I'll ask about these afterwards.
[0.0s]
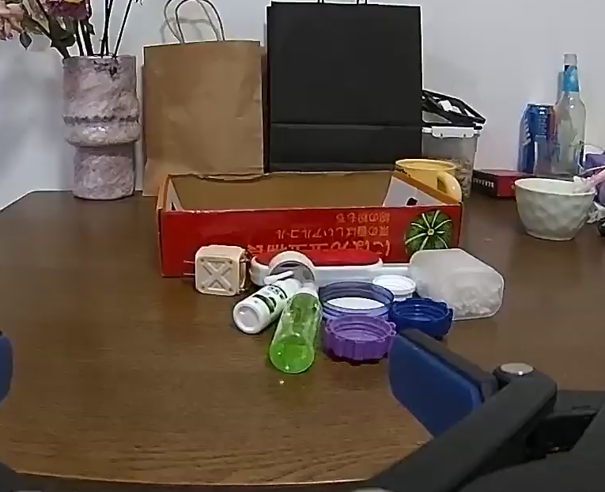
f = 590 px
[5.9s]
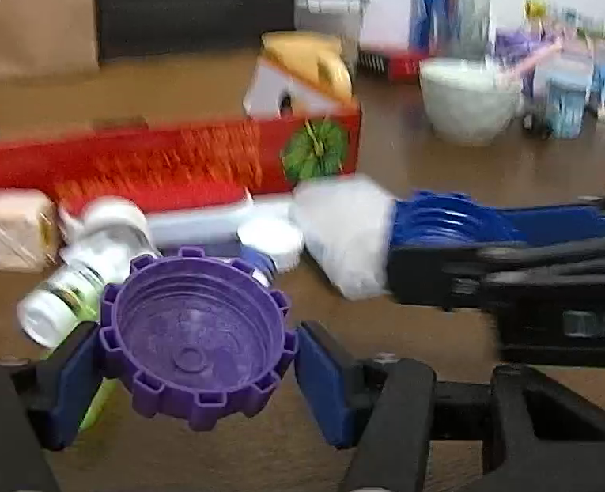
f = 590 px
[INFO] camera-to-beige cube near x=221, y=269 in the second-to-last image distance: 541 mm
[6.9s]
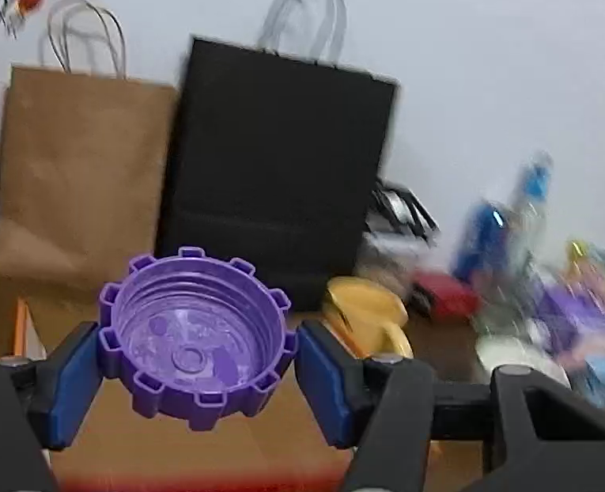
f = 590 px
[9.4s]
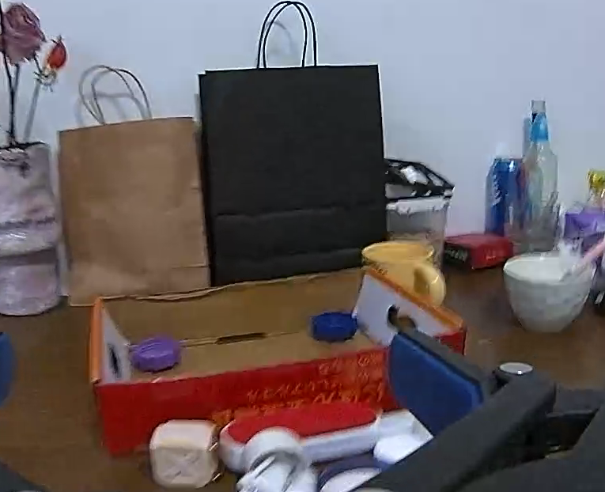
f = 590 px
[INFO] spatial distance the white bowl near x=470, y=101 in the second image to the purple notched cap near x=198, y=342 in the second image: 501 mm
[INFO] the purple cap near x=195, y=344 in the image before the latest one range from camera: 151 mm
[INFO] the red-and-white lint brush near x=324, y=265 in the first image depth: 566 mm
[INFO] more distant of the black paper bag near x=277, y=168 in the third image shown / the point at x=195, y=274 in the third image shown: the black paper bag near x=277, y=168 in the third image shown
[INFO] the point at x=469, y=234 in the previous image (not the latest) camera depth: 942 mm
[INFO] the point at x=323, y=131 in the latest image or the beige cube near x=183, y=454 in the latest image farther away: the point at x=323, y=131 in the latest image
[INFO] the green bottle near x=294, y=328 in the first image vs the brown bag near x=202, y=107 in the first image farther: the brown bag
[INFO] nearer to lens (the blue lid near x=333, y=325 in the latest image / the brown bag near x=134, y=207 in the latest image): the blue lid
